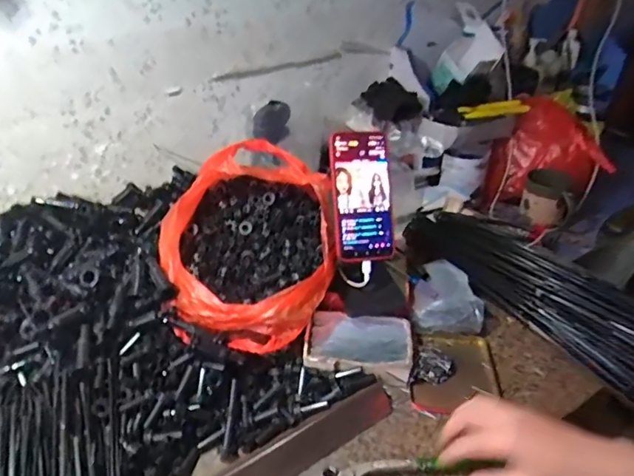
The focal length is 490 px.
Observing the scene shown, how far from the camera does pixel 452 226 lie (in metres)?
0.818

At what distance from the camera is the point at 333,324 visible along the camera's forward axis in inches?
24.85

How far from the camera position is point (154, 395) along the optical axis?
523 mm

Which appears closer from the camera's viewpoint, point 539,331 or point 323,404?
point 323,404

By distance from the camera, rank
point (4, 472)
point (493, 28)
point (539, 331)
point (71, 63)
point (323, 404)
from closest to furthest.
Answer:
point (4, 472), point (323, 404), point (539, 331), point (71, 63), point (493, 28)

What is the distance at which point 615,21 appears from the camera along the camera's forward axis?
1.246 metres

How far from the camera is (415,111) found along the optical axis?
96.0cm

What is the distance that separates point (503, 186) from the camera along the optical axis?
1008mm

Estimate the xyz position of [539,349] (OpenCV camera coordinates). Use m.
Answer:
(0.284, 0.143, 0.629)

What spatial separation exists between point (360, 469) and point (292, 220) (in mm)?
321

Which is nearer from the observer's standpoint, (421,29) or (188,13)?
(188,13)

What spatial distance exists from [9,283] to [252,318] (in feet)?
1.119

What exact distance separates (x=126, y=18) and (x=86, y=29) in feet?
0.194

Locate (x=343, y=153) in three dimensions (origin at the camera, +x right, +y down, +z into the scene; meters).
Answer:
(0.034, -0.106, 0.617)

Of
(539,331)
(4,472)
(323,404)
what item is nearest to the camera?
(4,472)

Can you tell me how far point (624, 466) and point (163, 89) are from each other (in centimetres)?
77.0

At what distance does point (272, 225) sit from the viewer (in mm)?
671

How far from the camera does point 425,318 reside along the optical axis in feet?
2.100

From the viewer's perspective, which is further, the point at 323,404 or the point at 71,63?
the point at 71,63

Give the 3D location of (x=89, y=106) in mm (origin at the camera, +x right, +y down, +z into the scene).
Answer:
(-347, -200, 750)

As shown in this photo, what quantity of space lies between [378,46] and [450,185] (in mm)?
319

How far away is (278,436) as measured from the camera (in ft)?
1.678

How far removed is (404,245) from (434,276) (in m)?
0.139
